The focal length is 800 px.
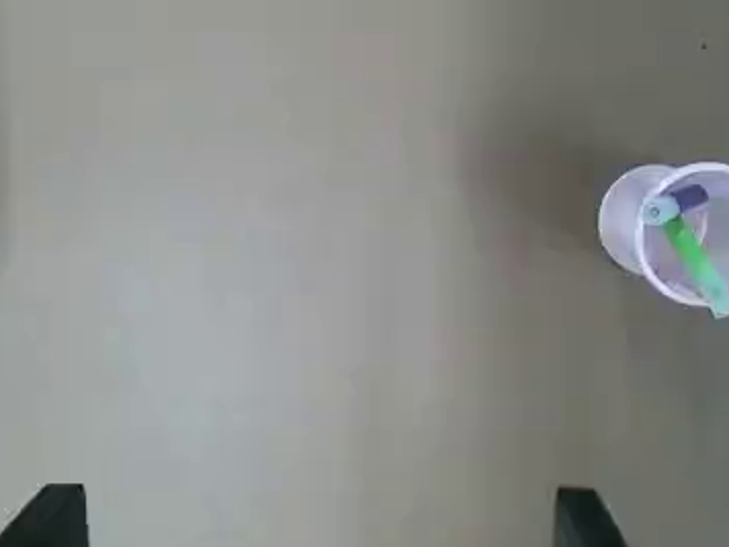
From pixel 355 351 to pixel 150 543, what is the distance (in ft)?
0.74

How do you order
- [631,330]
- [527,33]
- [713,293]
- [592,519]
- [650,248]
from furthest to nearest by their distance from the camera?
1. [631,330]
2. [527,33]
3. [650,248]
4. [713,293]
5. [592,519]

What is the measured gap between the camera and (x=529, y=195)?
1.929ft

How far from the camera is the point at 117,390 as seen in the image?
24.23 inches

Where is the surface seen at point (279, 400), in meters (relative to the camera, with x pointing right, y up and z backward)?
(-0.065, -0.097, -0.616)

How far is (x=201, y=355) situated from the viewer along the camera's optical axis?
0.61 meters

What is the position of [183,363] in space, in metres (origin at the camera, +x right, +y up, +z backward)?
(-0.139, -0.068, -0.611)

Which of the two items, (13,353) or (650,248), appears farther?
(13,353)

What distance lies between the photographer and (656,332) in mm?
605

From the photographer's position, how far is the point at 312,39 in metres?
0.57

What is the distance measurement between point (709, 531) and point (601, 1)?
0.42 meters

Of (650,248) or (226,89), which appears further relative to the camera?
(226,89)

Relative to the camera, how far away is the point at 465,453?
2.041ft

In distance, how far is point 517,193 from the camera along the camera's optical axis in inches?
23.15

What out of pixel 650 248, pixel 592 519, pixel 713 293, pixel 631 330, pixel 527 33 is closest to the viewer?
pixel 592 519

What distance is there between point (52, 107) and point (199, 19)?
12.7 cm

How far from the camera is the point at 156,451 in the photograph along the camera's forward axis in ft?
2.04

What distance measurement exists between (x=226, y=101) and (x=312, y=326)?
0.18 metres

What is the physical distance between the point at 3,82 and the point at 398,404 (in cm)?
38.0

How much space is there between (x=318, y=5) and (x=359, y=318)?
232mm

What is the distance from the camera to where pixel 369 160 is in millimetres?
585

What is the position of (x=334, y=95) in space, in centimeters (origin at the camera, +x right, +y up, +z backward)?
(-2.2, 13.0, -57.6)

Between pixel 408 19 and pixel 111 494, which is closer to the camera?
pixel 408 19
